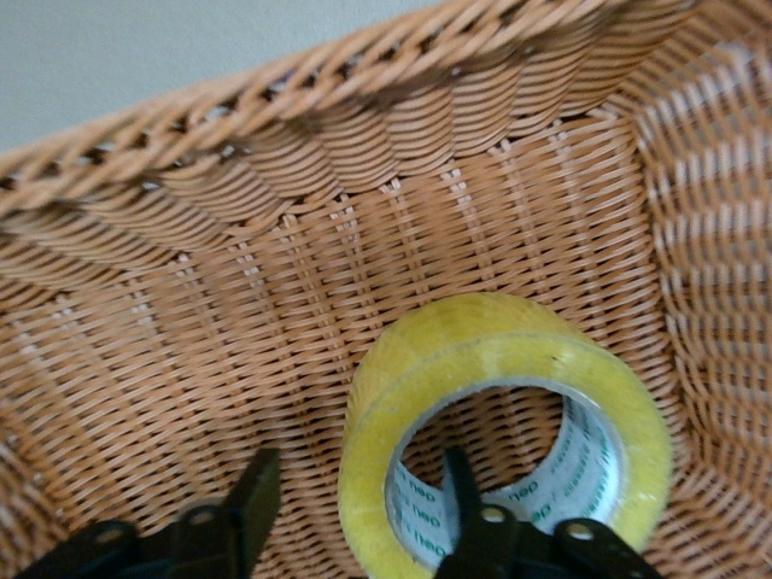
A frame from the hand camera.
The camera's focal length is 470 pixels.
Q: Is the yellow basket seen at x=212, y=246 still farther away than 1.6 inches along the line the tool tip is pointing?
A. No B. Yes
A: A
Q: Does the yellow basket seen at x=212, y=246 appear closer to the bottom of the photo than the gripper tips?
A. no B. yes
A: A
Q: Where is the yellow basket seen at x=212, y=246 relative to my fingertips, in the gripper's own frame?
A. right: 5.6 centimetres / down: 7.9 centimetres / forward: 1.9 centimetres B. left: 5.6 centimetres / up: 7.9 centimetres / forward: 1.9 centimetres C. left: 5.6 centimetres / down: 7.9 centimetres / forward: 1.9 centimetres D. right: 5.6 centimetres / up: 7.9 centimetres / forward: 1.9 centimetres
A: B
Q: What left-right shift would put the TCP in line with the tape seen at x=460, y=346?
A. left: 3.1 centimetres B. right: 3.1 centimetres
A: B
